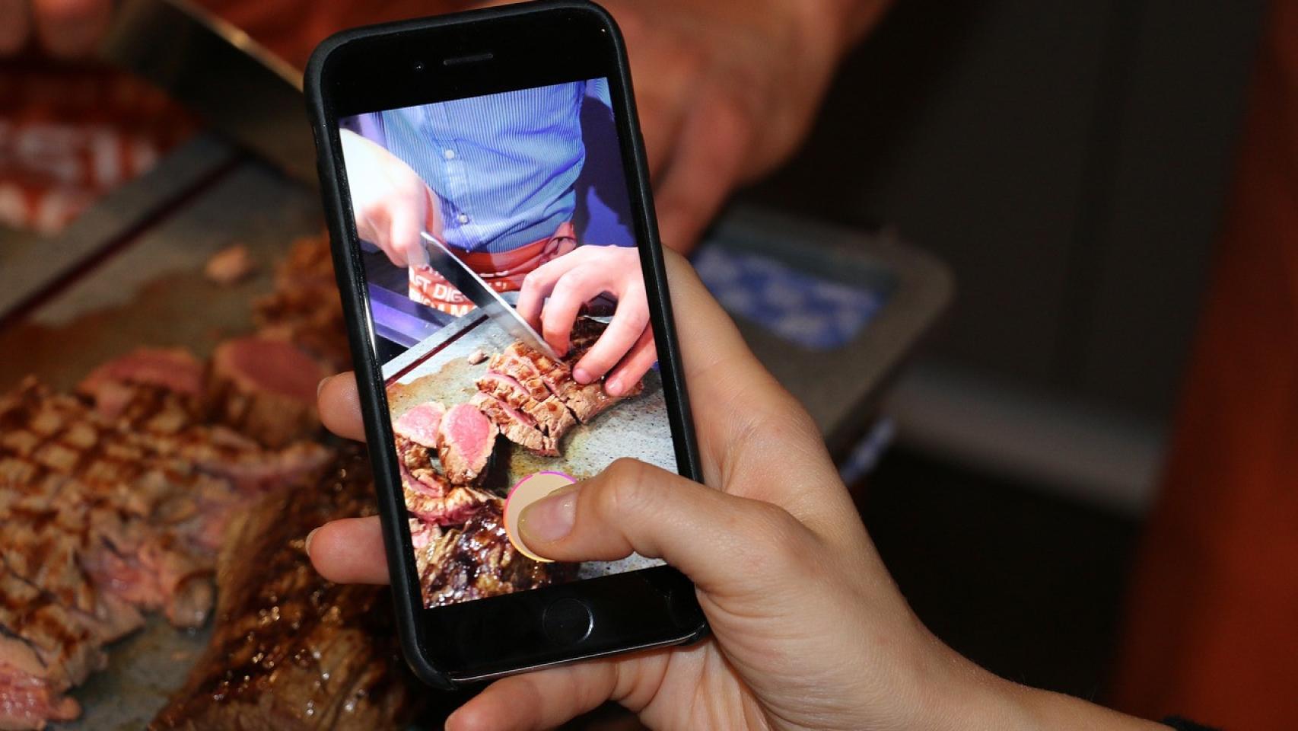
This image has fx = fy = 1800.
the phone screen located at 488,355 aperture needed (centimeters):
6
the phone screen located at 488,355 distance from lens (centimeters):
40
